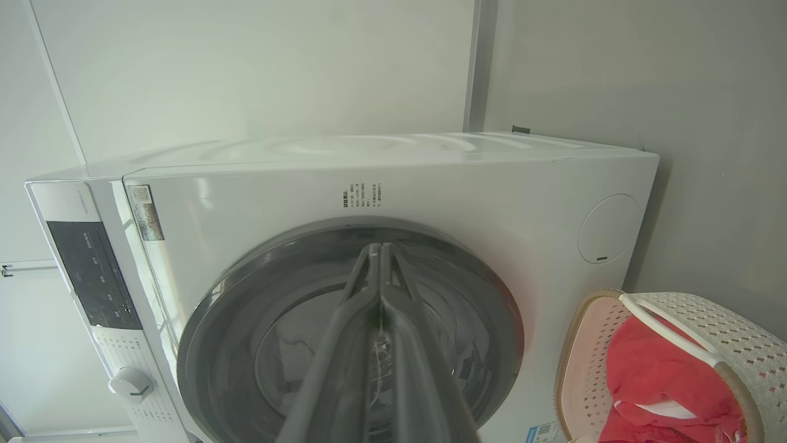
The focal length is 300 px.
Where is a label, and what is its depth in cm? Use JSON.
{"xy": [361, 195], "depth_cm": 37.6}
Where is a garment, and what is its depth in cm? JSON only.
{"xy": [656, 377], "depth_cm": 36.6}
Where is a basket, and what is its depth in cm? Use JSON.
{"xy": [720, 333], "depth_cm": 30.1}
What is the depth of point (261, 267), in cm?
36.2
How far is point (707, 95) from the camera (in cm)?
38.0
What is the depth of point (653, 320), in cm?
32.4
